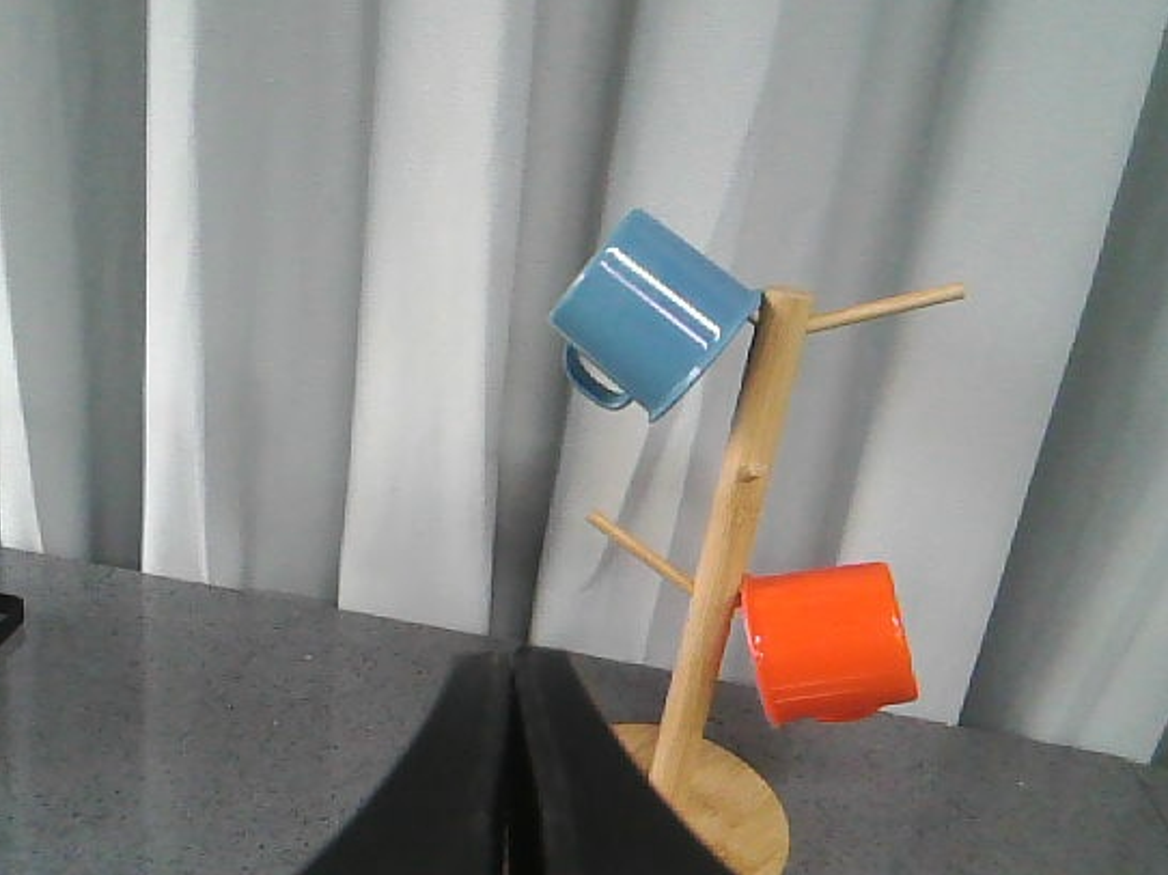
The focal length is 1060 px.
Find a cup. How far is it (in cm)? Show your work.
Location: (651, 313)
Edges: (579, 274), (706, 369)
Apparent size = √((706 - 579)² + (369 - 274)²) = 159 px
Physical size ≈ 6.7 cm
Depth = focal length · physical size / apparent size = 1060 · 6.7 / 159 = 44.7 cm
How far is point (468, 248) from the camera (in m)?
0.59
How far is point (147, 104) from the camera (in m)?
0.59
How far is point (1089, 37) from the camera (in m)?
0.51
